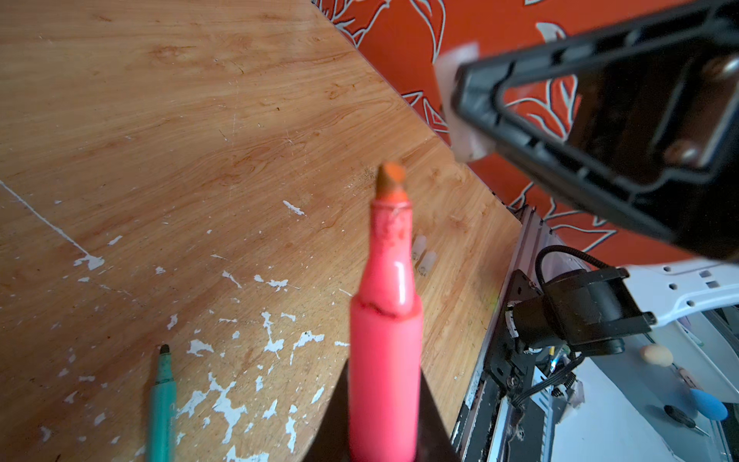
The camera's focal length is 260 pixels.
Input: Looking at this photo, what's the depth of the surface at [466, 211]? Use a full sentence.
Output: The depth at the surface at [466, 211] is 479 millimetres.
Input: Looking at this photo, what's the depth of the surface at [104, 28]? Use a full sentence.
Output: The depth at the surface at [104, 28] is 313 millimetres.
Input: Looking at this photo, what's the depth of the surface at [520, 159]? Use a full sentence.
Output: The depth at the surface at [520, 159] is 92 millimetres.
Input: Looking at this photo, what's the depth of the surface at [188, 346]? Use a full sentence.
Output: The depth at the surface at [188, 346] is 213 millimetres.
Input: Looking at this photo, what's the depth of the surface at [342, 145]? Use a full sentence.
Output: The depth at the surface at [342, 145] is 411 millimetres.
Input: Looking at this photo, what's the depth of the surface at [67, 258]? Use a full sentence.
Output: The depth at the surface at [67, 258] is 204 millimetres.
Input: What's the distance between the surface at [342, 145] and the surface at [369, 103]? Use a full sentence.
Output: Taking depth into account, the surface at [342, 145] and the surface at [369, 103] are 142 millimetres apart.
